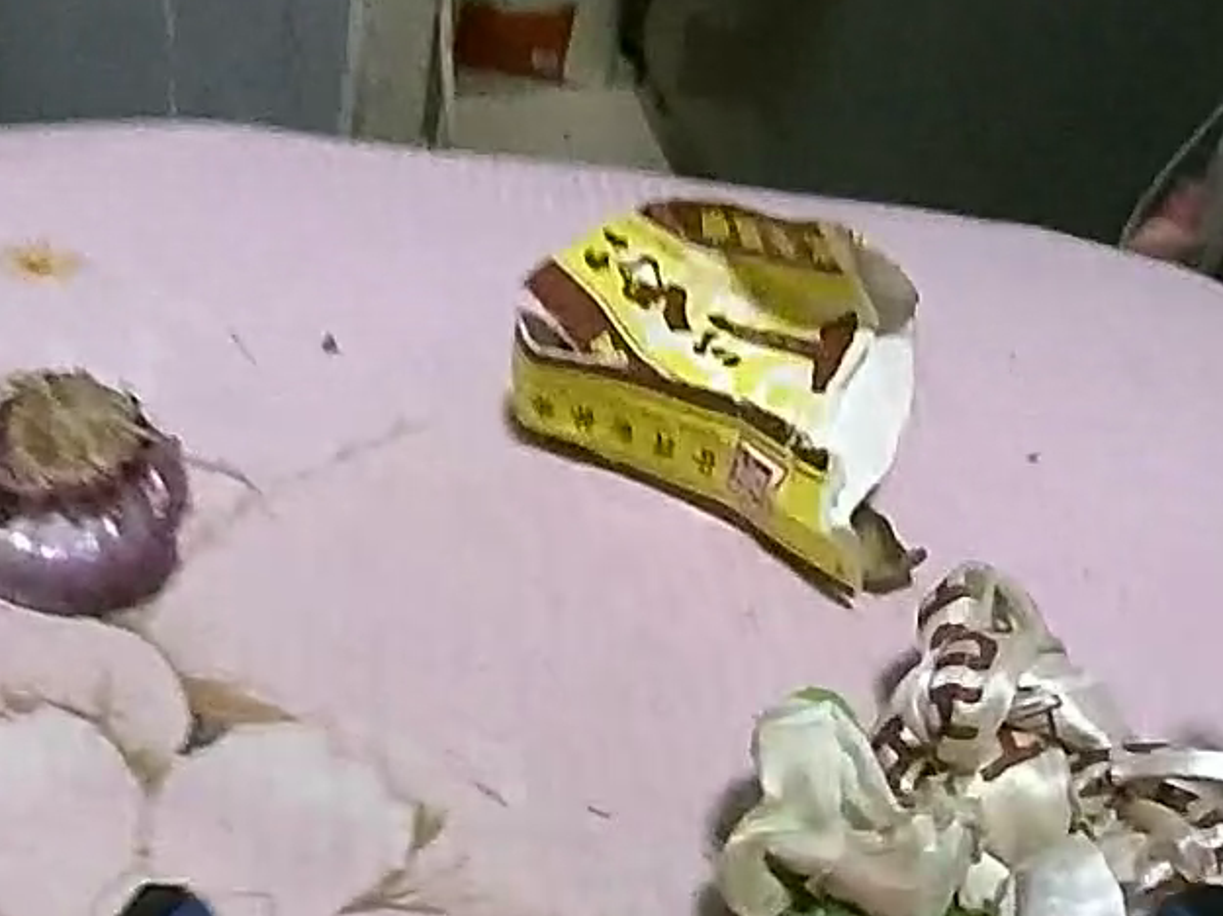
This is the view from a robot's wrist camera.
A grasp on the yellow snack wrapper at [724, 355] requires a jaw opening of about 0.064 metres.
